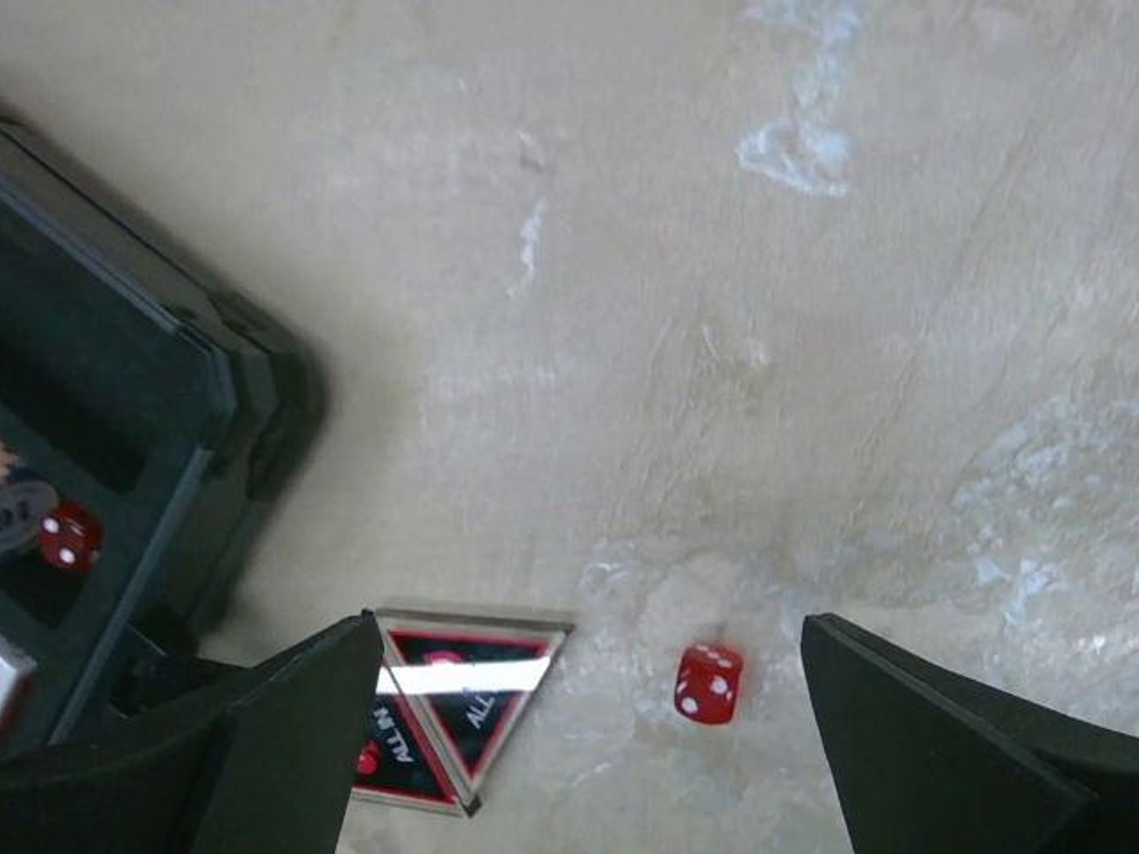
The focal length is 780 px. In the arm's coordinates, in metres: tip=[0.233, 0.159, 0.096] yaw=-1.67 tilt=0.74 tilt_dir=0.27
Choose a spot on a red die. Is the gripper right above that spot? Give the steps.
Red die: at (707, 685)
Where the gripper would land: (685, 540)
Gap right in the picture ≈ 0.010 m
Gap up in the picture ≈ -0.037 m
Picture right, in the arm's axes = (cos(yaw), sin(yaw)) = (cos(-1.67), sin(-1.67)) = (-0.099, -0.995)
Picture up, in the arm's axes = (-sin(yaw), cos(yaw)) = (0.995, -0.099)
Move = gap right × picture right + gap up × picture up = 0.010 × (-0.099, -0.995) + (-0.037) × (0.995, -0.099) = (-0.038, -0.006) m
Goal = tip + move = (0.233, 0.159) + (-0.038, -0.006) = (0.195, 0.153) m
Length of the move = √((-0.038)² + (-0.006)²) = 0.038 m
Lined up (within 0.02 m)? 0.038 ≥ 0.02, so no
